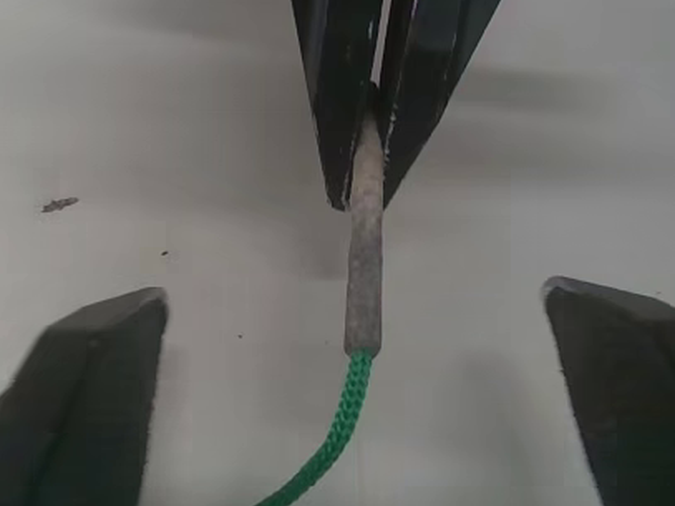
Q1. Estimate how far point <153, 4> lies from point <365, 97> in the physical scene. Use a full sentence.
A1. The real-world distance between point <365, 97> and point <153, 4> is approximately 3.4 inches.

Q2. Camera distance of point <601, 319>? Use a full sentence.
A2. Point <601, 319> appears at a camera distance of 3.4 inches.

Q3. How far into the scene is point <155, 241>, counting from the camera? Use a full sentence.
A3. The scene depth at point <155, 241> is 5.0 inches.

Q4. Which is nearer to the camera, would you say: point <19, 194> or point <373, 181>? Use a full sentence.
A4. Comparing point <19, 194> and point <373, 181>, the smaller distance from the camera belongs to point <373, 181>.

